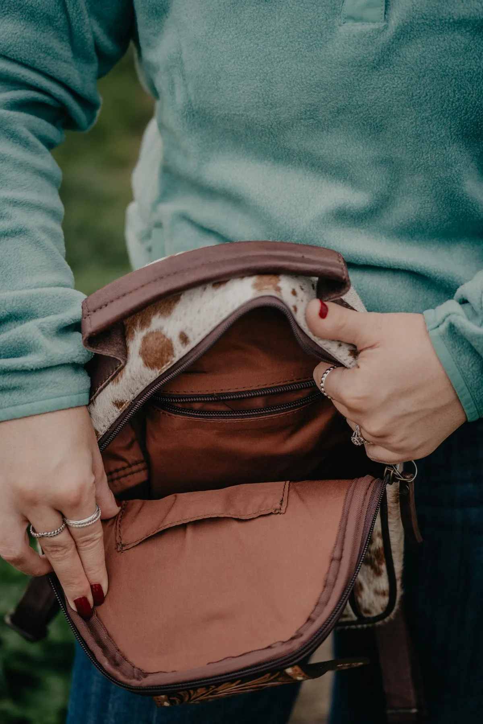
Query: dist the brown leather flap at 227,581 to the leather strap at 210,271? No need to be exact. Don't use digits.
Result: one hundred ninety millimetres
